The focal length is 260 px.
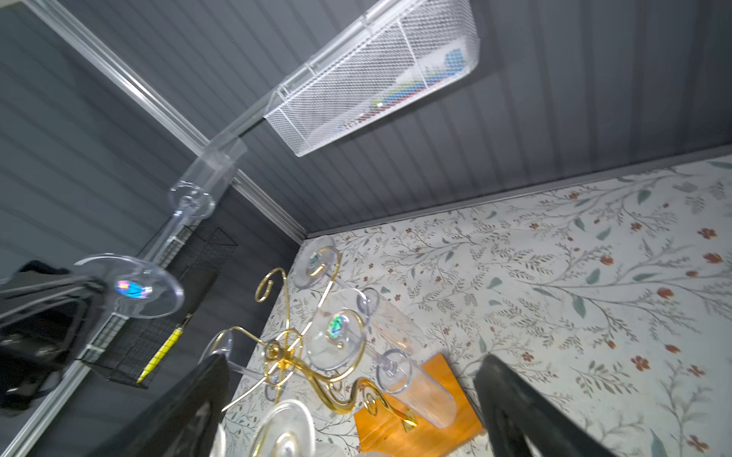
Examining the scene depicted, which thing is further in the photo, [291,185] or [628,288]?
[291,185]

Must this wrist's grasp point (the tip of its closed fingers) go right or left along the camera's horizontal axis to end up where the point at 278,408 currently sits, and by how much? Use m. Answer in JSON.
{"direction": "left", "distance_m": 0.062}

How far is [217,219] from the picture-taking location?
2.851 ft

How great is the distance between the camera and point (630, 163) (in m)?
0.505

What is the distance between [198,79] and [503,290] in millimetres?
860

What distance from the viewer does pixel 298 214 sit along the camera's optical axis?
1032mm

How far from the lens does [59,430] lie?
21.67 inches

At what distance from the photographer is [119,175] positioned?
2.266ft

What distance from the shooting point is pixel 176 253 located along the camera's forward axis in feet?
2.442

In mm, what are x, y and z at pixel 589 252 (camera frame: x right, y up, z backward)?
(416, -48, -448)

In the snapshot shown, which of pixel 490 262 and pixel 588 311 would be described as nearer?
pixel 588 311

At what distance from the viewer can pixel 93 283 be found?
190mm

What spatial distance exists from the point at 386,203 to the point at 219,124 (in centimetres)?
55.8

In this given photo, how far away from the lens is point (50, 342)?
19.9 centimetres

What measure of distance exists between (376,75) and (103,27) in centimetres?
72.0

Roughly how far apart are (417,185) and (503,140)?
235 mm

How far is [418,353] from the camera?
525mm

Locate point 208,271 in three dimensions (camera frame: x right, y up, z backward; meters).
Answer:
(-0.392, -0.125, -0.701)

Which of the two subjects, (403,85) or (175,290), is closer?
(175,290)

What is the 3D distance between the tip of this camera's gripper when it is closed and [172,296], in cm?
18.0

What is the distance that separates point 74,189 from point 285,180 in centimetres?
52.0

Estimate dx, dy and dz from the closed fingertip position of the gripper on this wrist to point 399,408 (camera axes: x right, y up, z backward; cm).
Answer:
(8.7, -26.6, -37.2)

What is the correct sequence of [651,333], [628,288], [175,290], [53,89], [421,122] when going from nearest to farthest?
[175,290]
[651,333]
[628,288]
[421,122]
[53,89]

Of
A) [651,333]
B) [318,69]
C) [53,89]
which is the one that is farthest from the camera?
[53,89]

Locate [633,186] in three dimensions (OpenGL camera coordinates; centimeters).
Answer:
(51.3, 6.2, -46.6)

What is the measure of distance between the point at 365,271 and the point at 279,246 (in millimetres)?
445

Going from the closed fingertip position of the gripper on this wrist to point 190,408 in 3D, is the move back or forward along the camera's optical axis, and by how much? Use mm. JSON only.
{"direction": "back", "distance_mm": 25}
